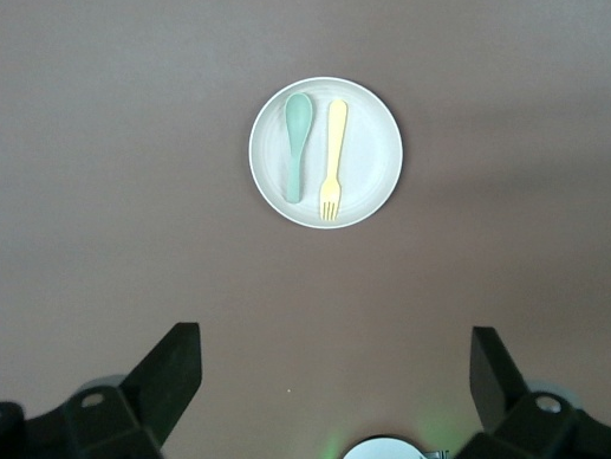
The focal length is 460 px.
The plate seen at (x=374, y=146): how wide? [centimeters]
Around 19.9 cm, I'd say.
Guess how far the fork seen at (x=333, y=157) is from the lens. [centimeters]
Close to 60.0 cm.
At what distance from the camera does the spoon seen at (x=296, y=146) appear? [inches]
23.4 in.
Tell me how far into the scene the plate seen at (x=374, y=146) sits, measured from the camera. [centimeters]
About 60.0 cm from the camera.
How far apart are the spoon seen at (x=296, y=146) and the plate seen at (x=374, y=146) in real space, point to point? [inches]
That's roughly 4.0 in.
